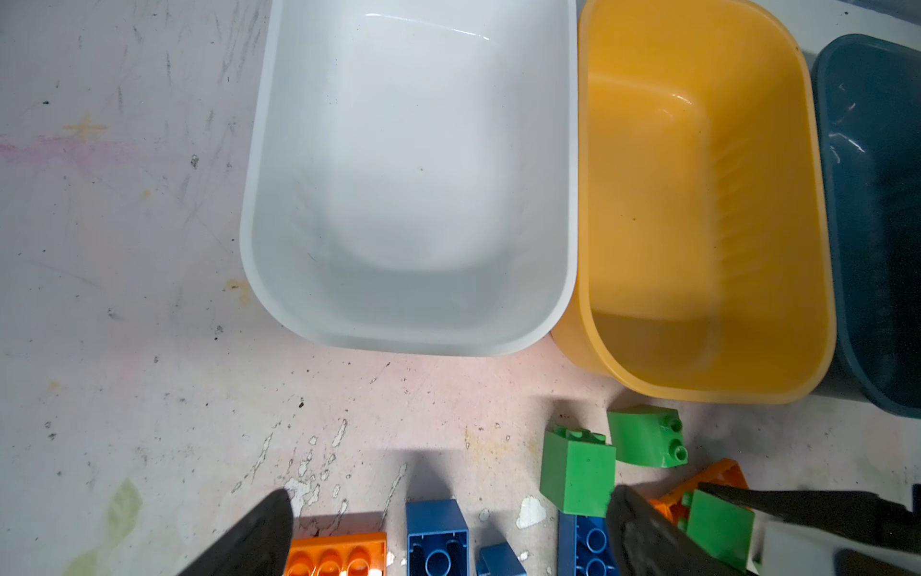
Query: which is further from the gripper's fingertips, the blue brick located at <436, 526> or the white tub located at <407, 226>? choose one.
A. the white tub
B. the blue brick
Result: A. the white tub
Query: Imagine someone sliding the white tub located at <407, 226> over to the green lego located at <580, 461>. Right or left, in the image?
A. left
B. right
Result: B. right
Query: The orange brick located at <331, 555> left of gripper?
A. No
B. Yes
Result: B. Yes
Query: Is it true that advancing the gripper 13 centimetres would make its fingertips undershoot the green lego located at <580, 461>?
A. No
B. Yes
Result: A. No
